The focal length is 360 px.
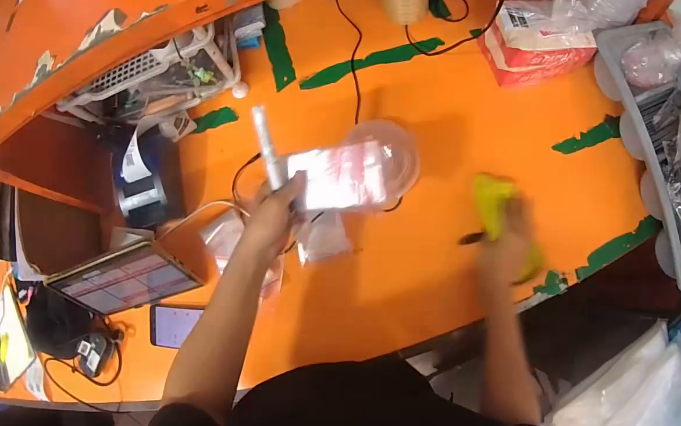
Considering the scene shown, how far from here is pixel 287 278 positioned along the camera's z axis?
0.569 m

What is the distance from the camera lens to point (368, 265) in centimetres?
54.9

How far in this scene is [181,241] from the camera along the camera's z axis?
582 mm

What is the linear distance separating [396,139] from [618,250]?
1.507 feet

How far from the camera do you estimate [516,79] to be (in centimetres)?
55.9

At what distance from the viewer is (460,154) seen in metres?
0.573

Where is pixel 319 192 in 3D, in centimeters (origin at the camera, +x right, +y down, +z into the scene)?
(-2.6, -2.5, 44.1)

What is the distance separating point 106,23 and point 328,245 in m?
0.439

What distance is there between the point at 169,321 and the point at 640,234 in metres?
0.892

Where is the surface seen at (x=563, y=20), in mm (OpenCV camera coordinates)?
(362, -303, 431)

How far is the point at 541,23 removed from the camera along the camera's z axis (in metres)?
0.469

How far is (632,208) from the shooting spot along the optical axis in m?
0.516

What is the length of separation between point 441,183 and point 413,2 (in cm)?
36.9

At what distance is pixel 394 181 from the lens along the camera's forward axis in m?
0.559

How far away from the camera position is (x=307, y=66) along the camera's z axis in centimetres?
64.2

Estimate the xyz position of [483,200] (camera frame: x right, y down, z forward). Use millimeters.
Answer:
(227, -18, 537)

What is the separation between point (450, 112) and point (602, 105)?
334mm
